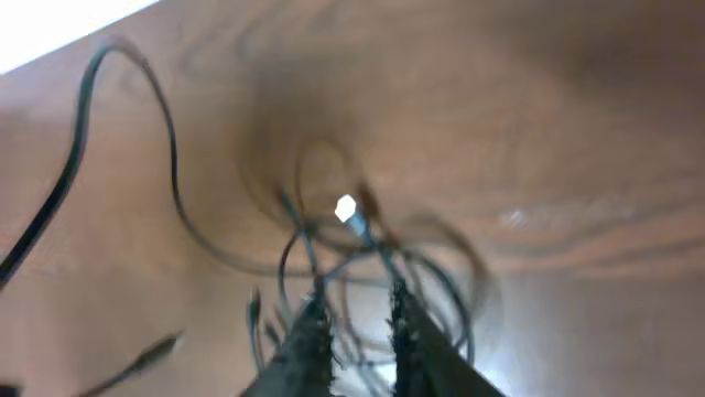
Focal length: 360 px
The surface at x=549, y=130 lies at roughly 0.26 meters from the camera.
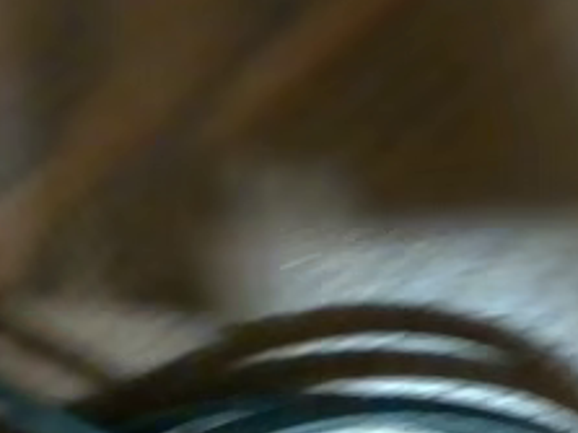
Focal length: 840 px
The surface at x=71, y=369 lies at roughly 0.13 meters from the camera.
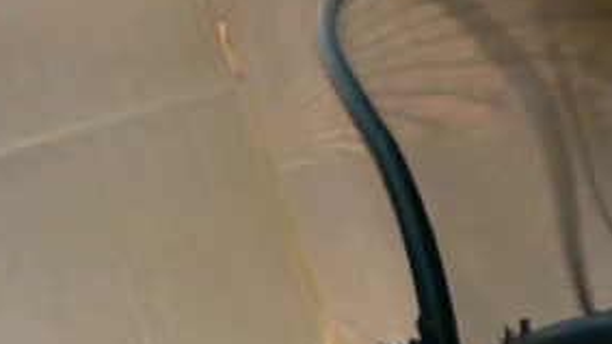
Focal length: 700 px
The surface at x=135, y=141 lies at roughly 0.94 meters from the camera.
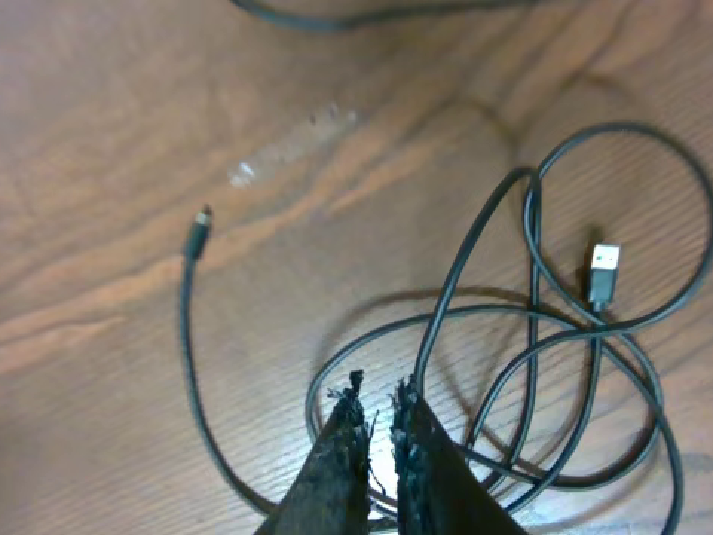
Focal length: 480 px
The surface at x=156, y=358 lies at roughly 0.29 meters from the camera.
